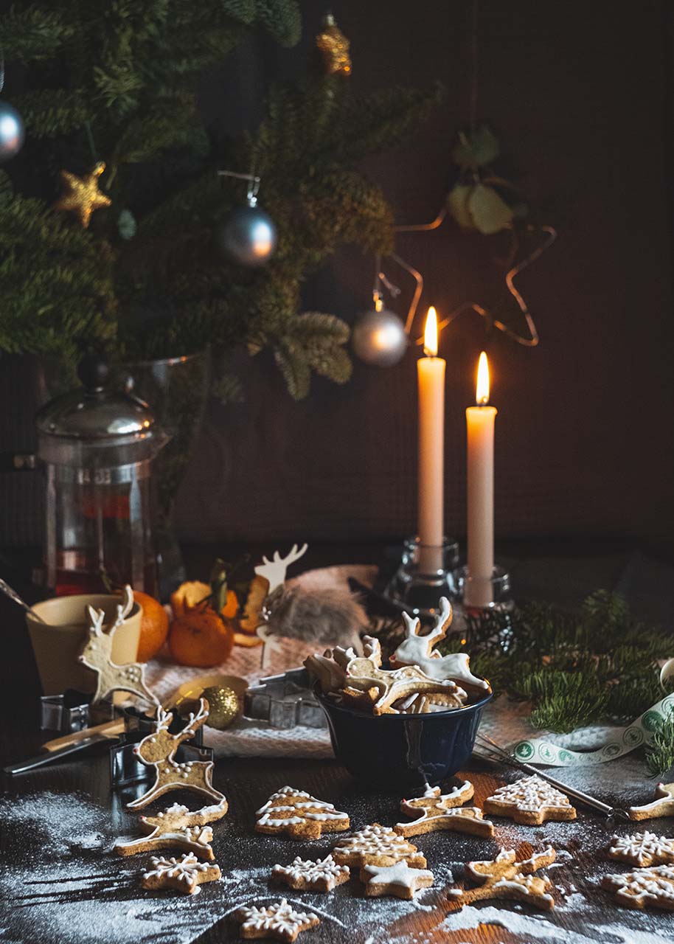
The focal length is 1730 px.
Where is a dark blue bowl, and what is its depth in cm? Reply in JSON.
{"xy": [402, 743], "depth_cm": 113.0}
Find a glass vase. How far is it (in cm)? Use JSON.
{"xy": [172, 462], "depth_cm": 157.9}
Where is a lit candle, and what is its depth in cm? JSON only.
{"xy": [431, 448], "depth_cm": 143.4}
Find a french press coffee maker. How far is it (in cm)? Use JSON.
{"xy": [98, 485], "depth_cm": 144.6}
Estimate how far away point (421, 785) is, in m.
1.144
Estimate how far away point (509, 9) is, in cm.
169.3
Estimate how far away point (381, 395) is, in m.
1.765
